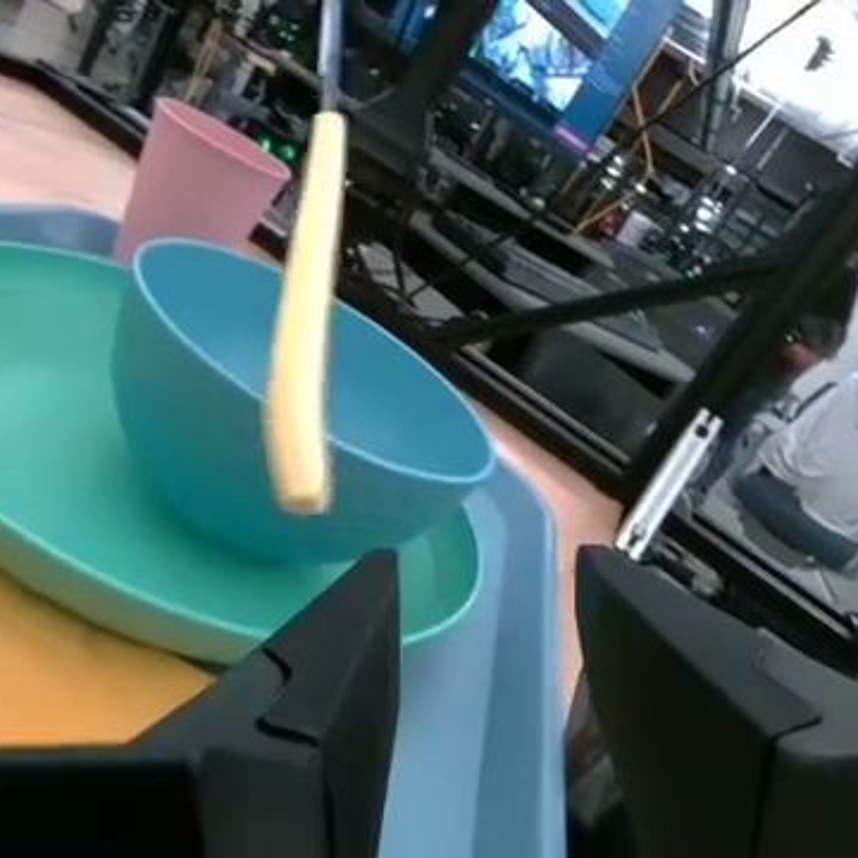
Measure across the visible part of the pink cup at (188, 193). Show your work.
True size ~ 6.9 cm
Endpoints: (136, 178), (261, 214)
Size in pixels = sqrt((261 - 136)**2 + (214 - 178)**2) = 130 px
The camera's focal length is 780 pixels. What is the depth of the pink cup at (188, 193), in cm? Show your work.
Depth = focal length * true size / size in pixels = 780 * 6.9 / 130 = 41.4 cm
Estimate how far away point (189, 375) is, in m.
0.221
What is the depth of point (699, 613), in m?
0.082
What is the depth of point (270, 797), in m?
0.047
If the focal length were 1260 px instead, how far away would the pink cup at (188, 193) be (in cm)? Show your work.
Depth = focal length * true size / size in pixels = 1260 * 6.9 / 130 = 66.9 cm
